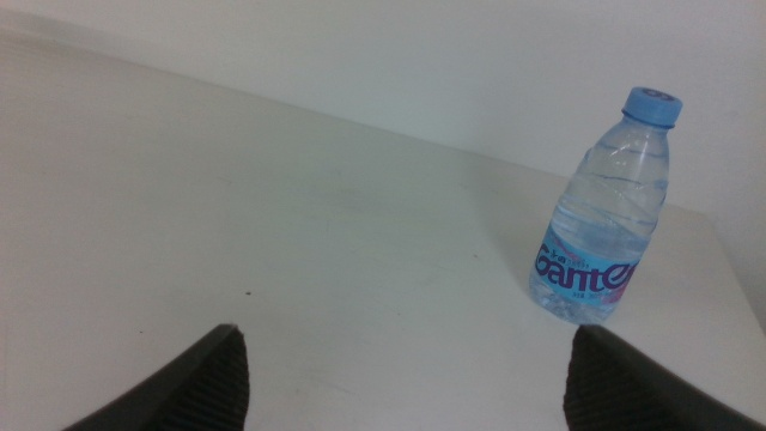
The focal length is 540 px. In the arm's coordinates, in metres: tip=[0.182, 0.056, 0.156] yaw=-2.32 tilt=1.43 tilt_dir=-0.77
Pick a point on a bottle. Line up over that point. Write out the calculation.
Bottle: at (602, 225)
Spot straight below the gripper: below the image
Offset right in the image ≈ 0.149 m
Offset up in the image ≈ 0.219 m
Image right, in the arm's axes = (cos(yaw), sin(yaw)) = (cos(-2.32), sin(-2.32)) = (-0.681, -0.732)
Image up, in the arm's axes = (-sin(yaw), cos(yaw)) = (0.732, -0.681)
Move = offset right · image right + offset up · image up = 0.149 · (-0.681, -0.732) + 0.219 · (0.732, -0.681) = (0.059, -0.258) m
Goal = tip + move = (0.182, 0.056) + (0.059, -0.258) = (0.241, -0.202) m
Length of the move = √(0.059² + (-0.258)²) = 0.265 m
Lined up before moving (within 0.02 m)? 0.265 ≥ 0.02, so no
